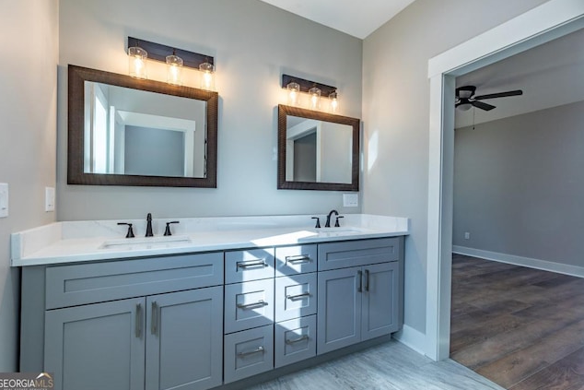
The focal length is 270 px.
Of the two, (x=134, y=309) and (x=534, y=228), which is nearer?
(x=134, y=309)

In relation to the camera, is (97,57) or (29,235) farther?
(97,57)

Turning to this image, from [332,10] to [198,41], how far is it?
1.14m

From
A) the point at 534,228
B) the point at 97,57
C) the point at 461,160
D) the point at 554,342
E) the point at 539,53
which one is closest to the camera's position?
the point at 97,57

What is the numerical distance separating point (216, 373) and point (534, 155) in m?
5.44

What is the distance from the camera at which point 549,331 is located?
93.1 inches

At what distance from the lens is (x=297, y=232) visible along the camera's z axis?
6.56 ft

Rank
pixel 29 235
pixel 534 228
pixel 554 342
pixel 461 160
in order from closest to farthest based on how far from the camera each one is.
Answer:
pixel 29 235 → pixel 554 342 → pixel 534 228 → pixel 461 160

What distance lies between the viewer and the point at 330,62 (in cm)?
249

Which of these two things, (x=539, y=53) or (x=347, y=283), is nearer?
(x=347, y=283)

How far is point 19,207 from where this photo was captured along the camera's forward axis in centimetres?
116

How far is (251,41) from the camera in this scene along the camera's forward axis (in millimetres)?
2128

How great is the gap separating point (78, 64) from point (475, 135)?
5925mm

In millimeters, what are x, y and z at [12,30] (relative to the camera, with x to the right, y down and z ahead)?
(-1098, -643, 1064)

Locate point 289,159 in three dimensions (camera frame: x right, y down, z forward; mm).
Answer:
(-19, -291, 2262)

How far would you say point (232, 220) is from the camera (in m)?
2.03

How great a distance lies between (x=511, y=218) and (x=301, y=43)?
4645 millimetres

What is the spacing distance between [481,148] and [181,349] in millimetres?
5716

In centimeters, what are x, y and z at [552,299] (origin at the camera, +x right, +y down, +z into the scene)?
(298, 119, 312)

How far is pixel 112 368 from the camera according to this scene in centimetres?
126

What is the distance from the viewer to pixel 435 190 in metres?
1.94

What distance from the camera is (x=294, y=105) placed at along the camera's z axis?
2303mm

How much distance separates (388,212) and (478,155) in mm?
3921
